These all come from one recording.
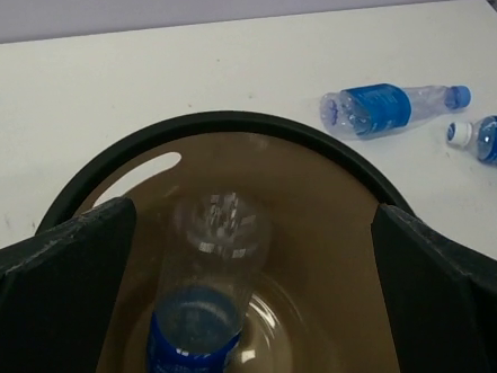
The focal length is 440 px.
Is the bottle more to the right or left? right
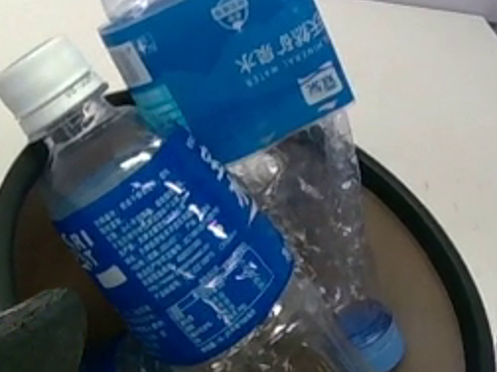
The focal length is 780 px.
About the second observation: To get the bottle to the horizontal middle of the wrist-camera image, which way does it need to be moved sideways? right
